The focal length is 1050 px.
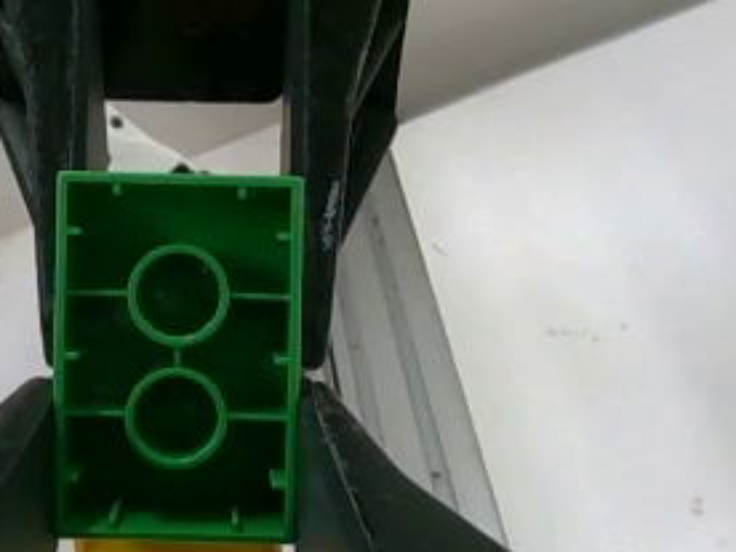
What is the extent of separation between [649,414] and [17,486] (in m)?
0.45

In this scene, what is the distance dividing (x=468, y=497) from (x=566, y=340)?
106 millimetres

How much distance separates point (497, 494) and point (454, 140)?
30.9cm

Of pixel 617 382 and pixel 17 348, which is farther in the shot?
pixel 17 348

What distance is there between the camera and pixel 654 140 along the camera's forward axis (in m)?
0.67

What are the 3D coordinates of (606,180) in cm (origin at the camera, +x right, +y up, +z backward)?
(14.3, 5.8, -66.1)

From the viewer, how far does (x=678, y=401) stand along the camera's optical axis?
0.52 meters

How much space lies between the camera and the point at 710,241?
0.59 metres

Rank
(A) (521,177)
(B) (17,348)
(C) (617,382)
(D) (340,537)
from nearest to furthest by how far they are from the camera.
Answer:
(D) (340,537)
(C) (617,382)
(A) (521,177)
(B) (17,348)

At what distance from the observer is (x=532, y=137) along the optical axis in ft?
2.36

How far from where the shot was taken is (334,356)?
0.64 meters

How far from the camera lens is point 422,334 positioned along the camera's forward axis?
620 millimetres

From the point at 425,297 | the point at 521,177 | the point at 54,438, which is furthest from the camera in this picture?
the point at 521,177

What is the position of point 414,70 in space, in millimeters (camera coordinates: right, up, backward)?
(34, 159, -823)

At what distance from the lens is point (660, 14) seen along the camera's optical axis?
82.4cm

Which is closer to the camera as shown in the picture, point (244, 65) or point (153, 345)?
point (153, 345)

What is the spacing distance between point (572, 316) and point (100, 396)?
0.48m

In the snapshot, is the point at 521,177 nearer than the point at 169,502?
No

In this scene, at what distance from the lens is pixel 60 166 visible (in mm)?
162

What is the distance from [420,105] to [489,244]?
0.712 feet

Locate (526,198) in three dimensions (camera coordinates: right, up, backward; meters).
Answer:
(0.097, 0.048, -0.675)

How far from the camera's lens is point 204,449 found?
13.1cm

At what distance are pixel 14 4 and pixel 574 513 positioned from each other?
396 millimetres
